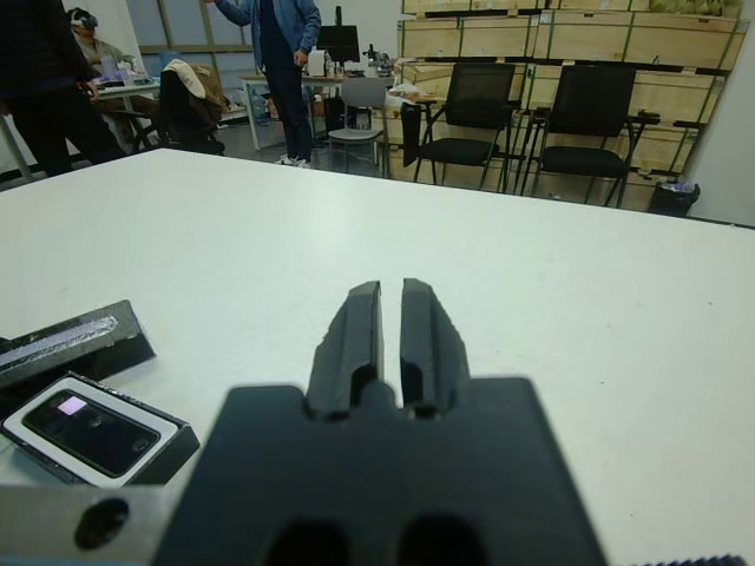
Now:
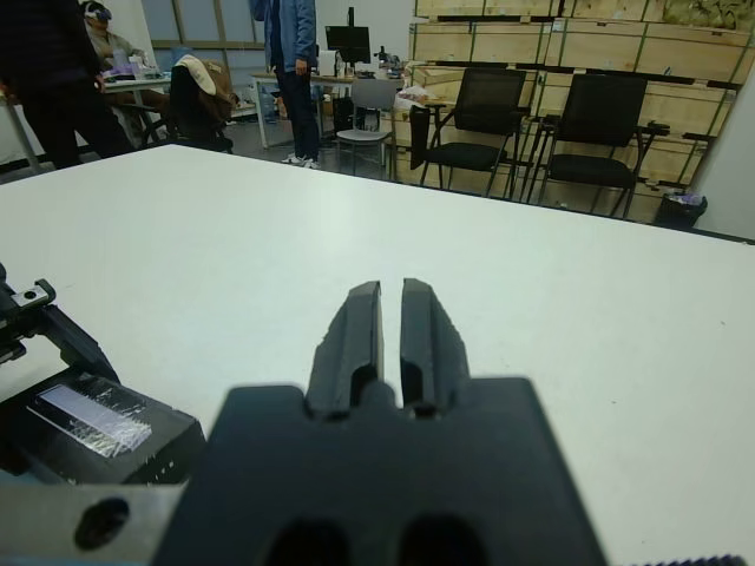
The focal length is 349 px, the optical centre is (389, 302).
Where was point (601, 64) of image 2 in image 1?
[589, 55]
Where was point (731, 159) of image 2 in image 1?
[723, 146]
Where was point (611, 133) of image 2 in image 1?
[602, 124]
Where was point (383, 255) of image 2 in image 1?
[378, 251]
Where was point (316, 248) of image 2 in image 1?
[311, 246]
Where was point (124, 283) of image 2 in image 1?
[120, 288]
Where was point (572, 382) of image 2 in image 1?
[568, 369]
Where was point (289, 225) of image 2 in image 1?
[283, 225]
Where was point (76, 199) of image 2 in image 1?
[68, 207]
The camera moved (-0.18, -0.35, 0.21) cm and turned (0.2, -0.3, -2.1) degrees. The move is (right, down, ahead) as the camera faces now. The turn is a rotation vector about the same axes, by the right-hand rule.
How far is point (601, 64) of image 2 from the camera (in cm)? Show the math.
Same point in image 1: (589, 55)
Lens distortion: small
Corrected for the turn = (589, 55) rotated by (-0.2, 0.3, 2.1) degrees = (600, 64)
Parallax in x = 600 - 601 = -1 px, too small to triangulate
Depth ≈ 201.4 cm
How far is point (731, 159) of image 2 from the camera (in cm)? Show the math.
Same point in image 1: (723, 146)
Lens distortion: too large to triangulate
Depth ≈ 190.3 cm
